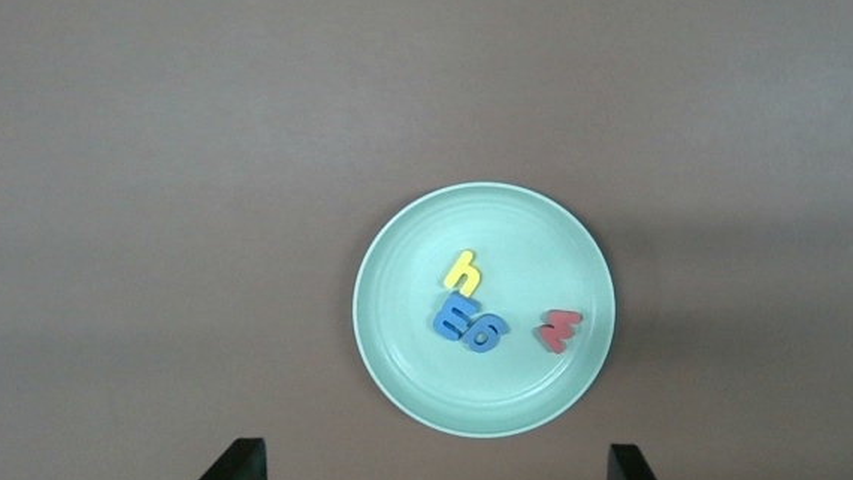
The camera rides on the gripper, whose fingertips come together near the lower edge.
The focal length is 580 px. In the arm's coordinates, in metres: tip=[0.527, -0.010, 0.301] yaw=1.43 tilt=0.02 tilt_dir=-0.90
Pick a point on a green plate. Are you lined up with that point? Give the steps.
Green plate: at (413, 383)
Spot straight below the gripper: (467, 294)
Offset right in the picture ≈ -0.046 m
Offset up in the picture ≈ -0.073 m
Picture right, in the arm's axes = (cos(yaw), sin(yaw)) = (cos(1.43), sin(1.43)) = (0.140, 0.990)
Picture up, in the arm's axes = (-sin(yaw), cos(yaw)) = (-0.990, 0.140)
Move = offset right × picture right + offset up × picture up = -0.046 × (0.140, 0.990) + (-0.073) × (-0.990, 0.140) = (0.066, -0.056) m
Goal = tip + move = (0.527, -0.010) + (0.066, -0.056) = (0.593, -0.066) m
Distance to move = √(0.066² + (-0.056)²) = 0.087 m
Lined up (within 0.02 m)? 0.087 ≥ 0.02, so no
